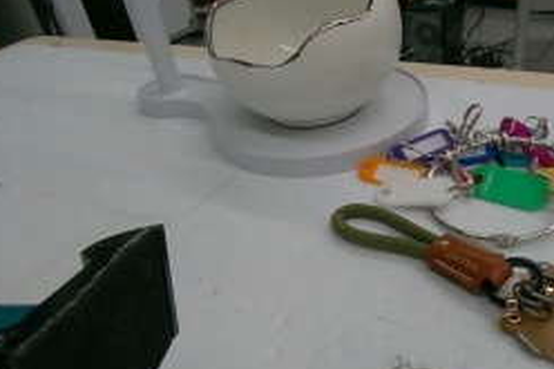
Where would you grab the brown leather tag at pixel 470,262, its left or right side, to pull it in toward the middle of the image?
left

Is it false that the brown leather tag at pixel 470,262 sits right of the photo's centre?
no

